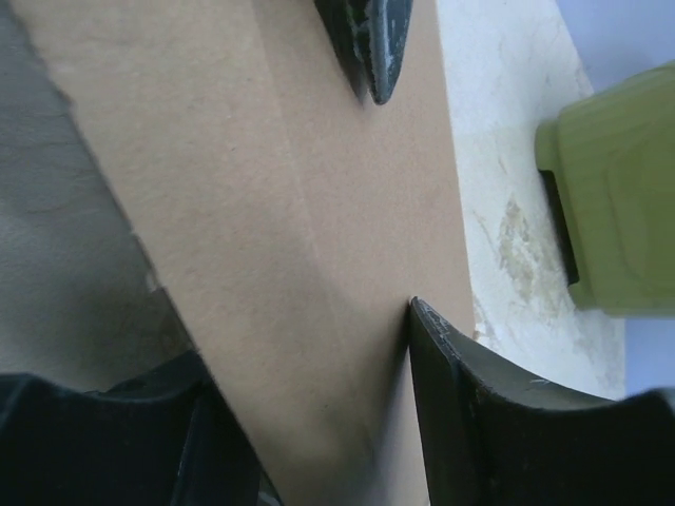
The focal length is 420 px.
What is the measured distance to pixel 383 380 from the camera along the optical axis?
12.6 cm

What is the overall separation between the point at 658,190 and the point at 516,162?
12.2cm

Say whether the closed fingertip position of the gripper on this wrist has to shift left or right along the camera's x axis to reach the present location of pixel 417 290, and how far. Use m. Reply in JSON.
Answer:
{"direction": "right", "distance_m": 0.027}

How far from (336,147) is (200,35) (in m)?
0.04

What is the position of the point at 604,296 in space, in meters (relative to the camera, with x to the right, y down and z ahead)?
(0.268, 0.039, 0.425)

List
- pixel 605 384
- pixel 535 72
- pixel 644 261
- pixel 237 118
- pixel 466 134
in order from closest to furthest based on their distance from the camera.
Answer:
pixel 237 118 → pixel 466 134 → pixel 644 261 → pixel 535 72 → pixel 605 384

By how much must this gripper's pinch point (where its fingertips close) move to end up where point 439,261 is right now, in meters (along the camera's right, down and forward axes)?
(0.041, -0.017, 0.025)

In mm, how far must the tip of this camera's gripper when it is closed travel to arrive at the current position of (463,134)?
235

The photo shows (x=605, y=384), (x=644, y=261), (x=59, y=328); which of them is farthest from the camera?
(x=605, y=384)

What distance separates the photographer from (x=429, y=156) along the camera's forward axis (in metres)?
0.16

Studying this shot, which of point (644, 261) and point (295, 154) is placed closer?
point (295, 154)

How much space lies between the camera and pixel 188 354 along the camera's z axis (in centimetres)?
9.5

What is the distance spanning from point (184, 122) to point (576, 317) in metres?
0.50

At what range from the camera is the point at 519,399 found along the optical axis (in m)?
0.06

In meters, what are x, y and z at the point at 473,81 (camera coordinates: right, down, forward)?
(0.110, -0.153, 0.355)

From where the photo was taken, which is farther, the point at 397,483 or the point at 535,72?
the point at 535,72

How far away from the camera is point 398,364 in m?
0.14

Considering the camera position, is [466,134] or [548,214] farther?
[548,214]

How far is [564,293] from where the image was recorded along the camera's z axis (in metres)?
0.45

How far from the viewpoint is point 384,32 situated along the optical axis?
0.09 m

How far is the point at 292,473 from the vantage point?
0.299 ft

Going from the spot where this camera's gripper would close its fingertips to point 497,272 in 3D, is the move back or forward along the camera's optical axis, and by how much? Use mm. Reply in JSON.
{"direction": "forward", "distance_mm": 189}

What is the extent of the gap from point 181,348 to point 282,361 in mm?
79

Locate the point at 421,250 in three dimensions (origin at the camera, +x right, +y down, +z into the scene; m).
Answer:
(0.028, -0.003, 0.156)

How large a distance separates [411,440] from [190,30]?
0.14 m

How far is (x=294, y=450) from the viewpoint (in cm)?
9.1
